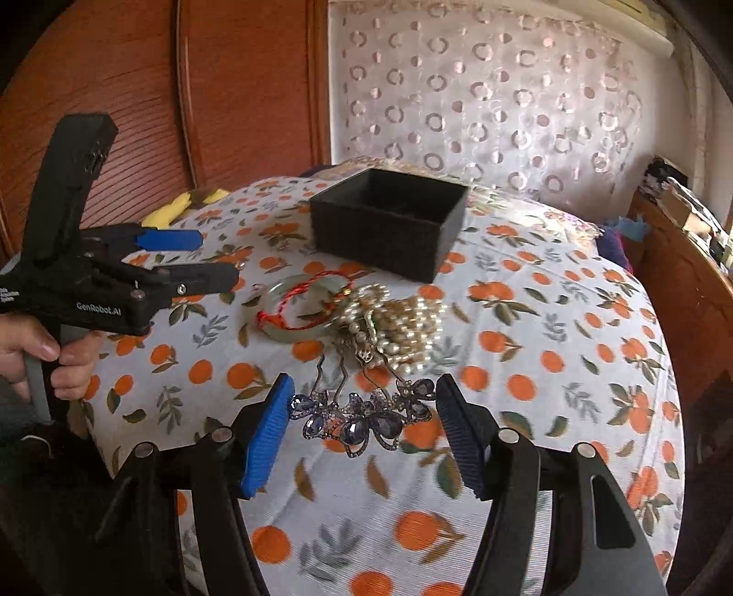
camera-nearest of the surface at (488, 464) and the surface at (429, 496): The surface at (488, 464)
depth at the surface at (506, 107): 1381 mm
closer one (the surface at (362, 235), the surface at (501, 455)): The surface at (501, 455)
sensor-to-surface at (372, 238) distance: 238 mm
range to the surface at (355, 484): 124 mm
